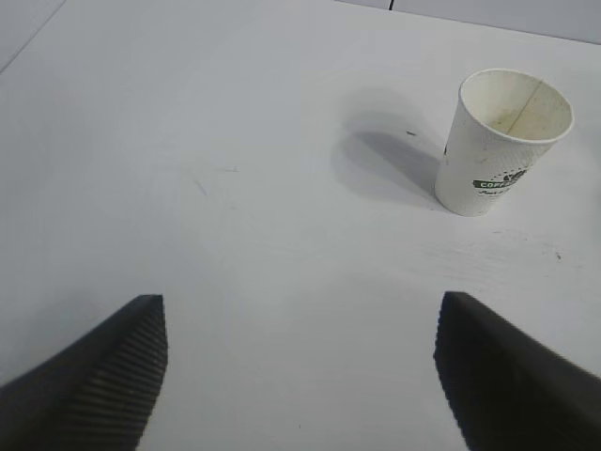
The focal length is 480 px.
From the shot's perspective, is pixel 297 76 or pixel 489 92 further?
pixel 297 76

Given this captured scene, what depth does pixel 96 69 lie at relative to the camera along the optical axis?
545 millimetres

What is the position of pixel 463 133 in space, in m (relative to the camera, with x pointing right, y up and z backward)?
(0.123, 0.062, -0.381)

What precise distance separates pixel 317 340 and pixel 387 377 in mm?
57

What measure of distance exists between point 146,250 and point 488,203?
299 mm

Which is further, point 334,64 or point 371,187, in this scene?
point 334,64

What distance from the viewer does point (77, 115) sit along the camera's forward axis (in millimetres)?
499

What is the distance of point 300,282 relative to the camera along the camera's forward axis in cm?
40.0

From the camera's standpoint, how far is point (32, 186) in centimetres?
44.0

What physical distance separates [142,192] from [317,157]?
172 mm

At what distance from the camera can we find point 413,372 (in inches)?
14.15

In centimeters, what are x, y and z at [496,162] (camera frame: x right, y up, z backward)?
(14.6, 3.9, -37.5)

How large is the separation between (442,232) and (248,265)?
0.18 meters

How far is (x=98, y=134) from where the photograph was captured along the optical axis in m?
0.48

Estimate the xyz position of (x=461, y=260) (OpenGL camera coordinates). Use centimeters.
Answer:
(13.5, -4.2, -42.5)

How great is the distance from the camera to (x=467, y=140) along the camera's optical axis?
0.38 metres

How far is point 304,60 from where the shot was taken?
586 millimetres

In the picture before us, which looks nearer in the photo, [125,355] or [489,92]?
[125,355]

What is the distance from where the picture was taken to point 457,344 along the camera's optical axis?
0.362 feet

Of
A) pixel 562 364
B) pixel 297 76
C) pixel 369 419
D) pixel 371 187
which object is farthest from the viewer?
pixel 297 76

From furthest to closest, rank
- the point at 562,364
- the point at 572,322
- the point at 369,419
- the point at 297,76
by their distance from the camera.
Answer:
the point at 297,76 > the point at 572,322 > the point at 369,419 > the point at 562,364

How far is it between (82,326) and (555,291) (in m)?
0.38

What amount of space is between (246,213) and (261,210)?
0.01m
